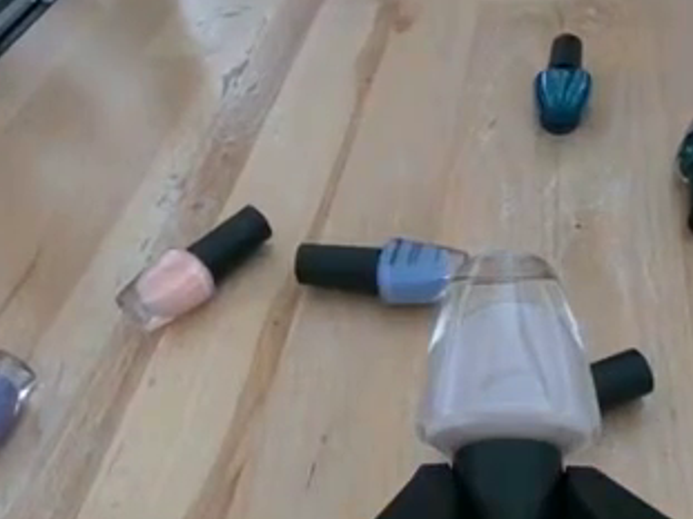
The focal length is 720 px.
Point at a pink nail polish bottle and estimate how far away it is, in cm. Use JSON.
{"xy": [177, 279], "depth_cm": 26.4}
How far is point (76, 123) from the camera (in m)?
0.366
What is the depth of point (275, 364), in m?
0.250
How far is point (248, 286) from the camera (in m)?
0.276
